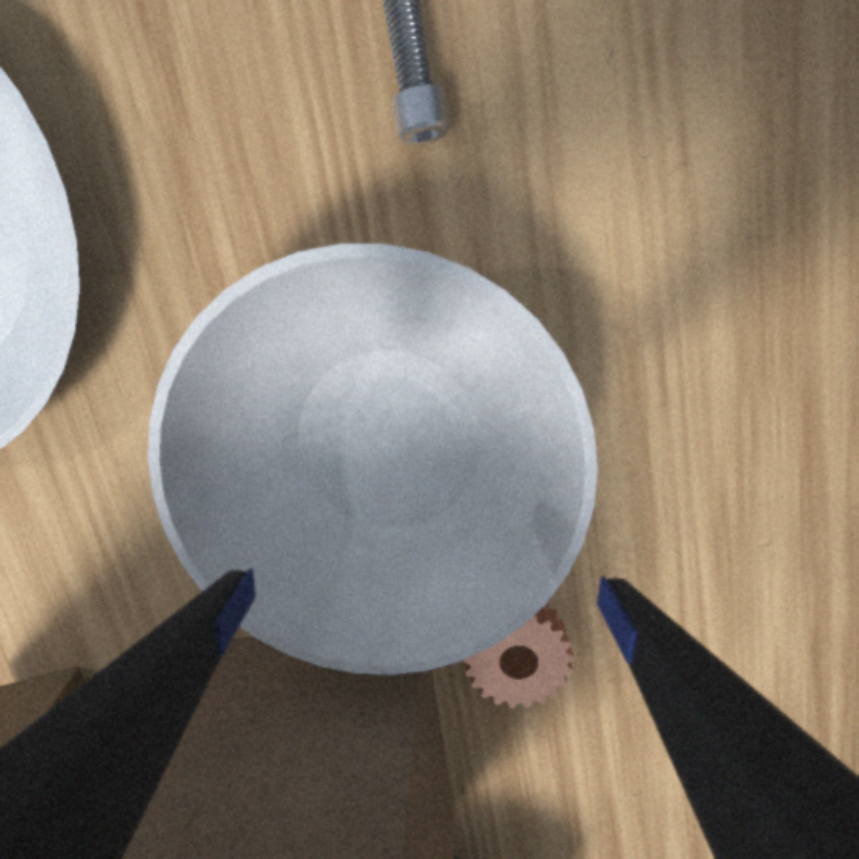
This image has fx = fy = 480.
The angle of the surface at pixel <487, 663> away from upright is 90 deg.
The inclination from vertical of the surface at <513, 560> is 24 deg.
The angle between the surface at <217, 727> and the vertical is 0 deg.
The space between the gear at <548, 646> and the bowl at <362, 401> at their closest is 2.3 cm.
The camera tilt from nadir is 14 deg.
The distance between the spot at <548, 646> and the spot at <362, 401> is 10.8 cm.
